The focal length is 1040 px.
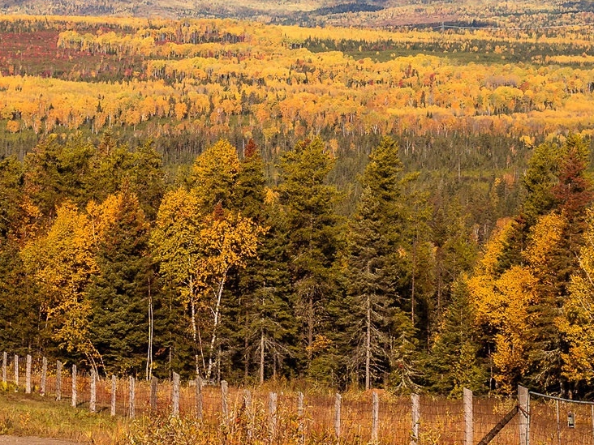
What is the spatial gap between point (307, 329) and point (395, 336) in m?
5.38

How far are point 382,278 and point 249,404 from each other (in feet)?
146

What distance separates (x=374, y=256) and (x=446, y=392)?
42.6ft

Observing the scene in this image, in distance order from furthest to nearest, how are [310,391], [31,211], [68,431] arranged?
[31,211] > [310,391] > [68,431]

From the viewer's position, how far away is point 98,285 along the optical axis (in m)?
59.2

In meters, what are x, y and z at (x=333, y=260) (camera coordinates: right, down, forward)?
(2.25, 2.39, 68.13)

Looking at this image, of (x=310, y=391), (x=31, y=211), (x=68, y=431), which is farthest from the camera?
(x=31, y=211)

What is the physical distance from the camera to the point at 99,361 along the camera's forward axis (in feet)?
197

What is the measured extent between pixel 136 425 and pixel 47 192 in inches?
2063

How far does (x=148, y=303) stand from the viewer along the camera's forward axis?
196 ft

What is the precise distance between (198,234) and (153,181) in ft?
39.4

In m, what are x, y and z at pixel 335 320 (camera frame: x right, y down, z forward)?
(2.25, 6.00, 66.00)

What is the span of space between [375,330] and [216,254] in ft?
34.1

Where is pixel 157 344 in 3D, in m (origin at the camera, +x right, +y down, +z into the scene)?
(-8.42, 7.21, 62.29)

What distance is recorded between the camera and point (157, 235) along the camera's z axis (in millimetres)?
63447

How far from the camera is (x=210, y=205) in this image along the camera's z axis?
208 ft

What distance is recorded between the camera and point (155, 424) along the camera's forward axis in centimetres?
1970

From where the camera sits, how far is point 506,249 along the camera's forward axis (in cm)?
7599

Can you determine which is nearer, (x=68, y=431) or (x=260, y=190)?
(x=68, y=431)

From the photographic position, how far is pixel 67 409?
32728mm

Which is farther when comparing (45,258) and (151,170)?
(151,170)

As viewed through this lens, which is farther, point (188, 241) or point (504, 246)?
point (504, 246)

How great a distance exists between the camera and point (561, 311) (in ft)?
209
